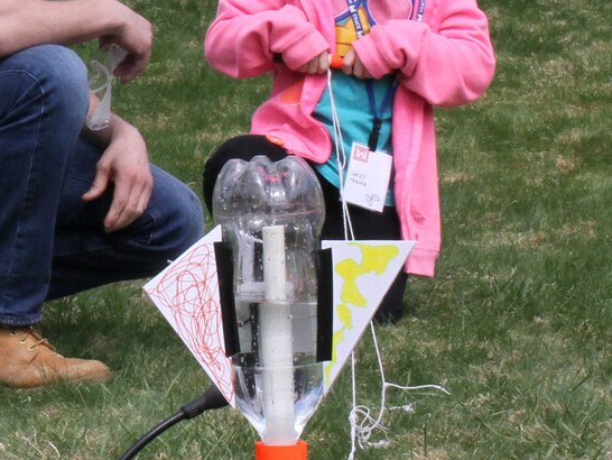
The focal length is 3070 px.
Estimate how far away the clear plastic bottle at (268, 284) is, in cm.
400.8
